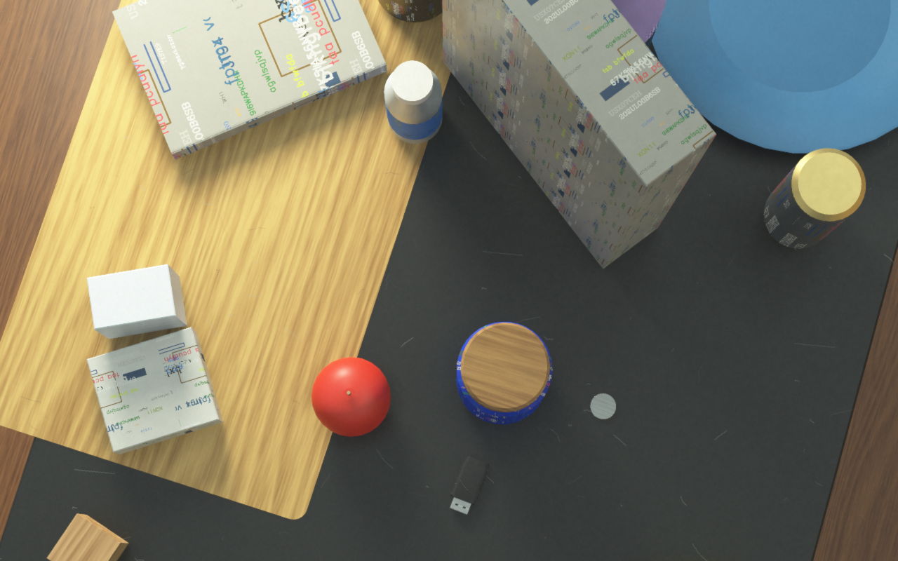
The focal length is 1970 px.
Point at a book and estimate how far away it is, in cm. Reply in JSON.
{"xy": [243, 60], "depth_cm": 153.0}
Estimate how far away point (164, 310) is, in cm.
145.9
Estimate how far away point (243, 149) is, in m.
1.542
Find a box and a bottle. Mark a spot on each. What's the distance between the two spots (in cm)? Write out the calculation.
Box: pixel (154, 390), depth ≈ 148.6 cm
Bottle: pixel (413, 102), depth ≈ 143.2 cm
Difference across the image ≈ 28.9 cm
Depth difference = 148.6 - 143.2 = 5.4 cm
Distance = sqrt(difference across the image^2 + depth difference^2) = sqrt(28.9^2 + 5.4^2) = 29.4 cm
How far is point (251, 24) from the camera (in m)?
1.534
